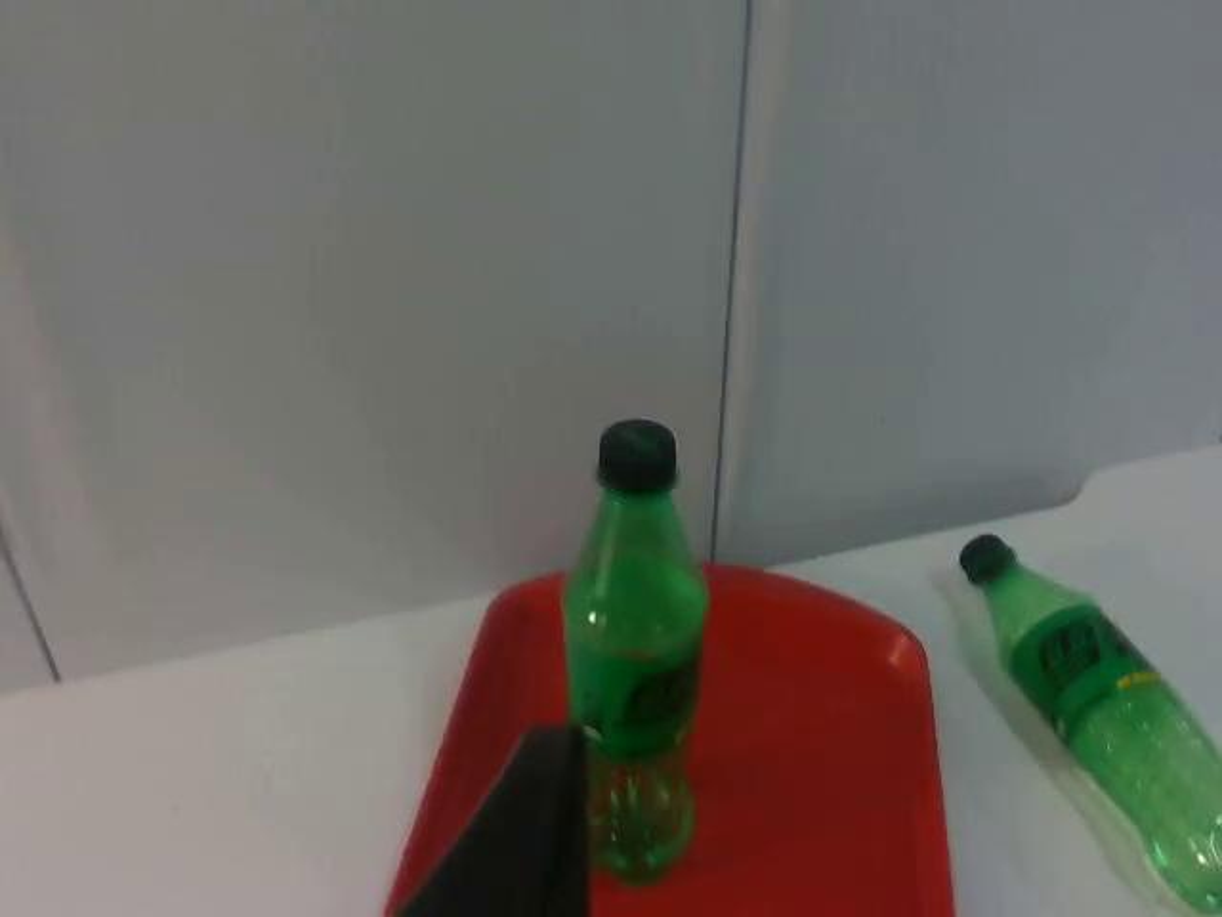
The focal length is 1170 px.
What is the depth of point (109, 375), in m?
0.55
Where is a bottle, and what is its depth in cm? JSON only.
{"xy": [1121, 721], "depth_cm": 58.1}
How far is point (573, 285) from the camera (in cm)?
59.9
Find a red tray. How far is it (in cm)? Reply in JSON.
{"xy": [816, 784], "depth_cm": 60.5}
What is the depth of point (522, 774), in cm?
10.3
